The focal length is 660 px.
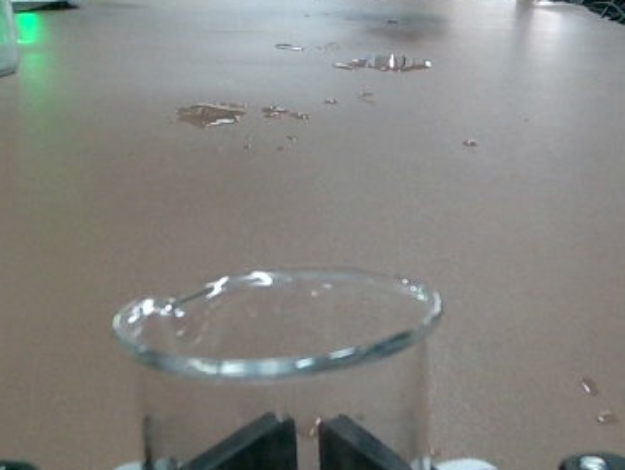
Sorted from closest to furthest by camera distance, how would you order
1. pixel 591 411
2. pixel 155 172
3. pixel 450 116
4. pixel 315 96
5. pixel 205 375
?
pixel 205 375, pixel 591 411, pixel 155 172, pixel 450 116, pixel 315 96

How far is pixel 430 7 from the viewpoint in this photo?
125.7 centimetres

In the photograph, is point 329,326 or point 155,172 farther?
point 155,172

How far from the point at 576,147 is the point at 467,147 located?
0.071 meters

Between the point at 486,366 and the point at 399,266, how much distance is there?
6.6 centimetres

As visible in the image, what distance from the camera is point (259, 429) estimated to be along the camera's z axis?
0.095 m

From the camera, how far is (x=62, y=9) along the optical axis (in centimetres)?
107.9

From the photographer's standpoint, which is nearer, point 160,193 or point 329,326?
point 329,326

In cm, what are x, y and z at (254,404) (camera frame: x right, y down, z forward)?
(-0.8, 2.4, 9.5)

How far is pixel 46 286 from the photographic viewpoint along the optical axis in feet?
0.777

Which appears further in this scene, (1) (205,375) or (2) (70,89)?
(2) (70,89)

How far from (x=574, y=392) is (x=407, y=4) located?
4.127 feet

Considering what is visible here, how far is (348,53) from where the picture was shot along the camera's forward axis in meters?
0.718

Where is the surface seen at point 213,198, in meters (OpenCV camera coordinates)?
(-0.046, -0.018, 0.315)

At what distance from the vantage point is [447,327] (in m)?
0.213

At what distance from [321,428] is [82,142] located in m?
0.335

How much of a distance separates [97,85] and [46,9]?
64.4cm

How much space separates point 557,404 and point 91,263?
171mm

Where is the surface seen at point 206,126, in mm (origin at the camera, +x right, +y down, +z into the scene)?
(-68, -71, 431)

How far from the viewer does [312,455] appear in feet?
0.332

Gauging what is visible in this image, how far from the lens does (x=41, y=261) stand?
25.5cm

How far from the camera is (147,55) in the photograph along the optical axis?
0.677 metres

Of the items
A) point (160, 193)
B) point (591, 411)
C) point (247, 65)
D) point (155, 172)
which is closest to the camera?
point (591, 411)
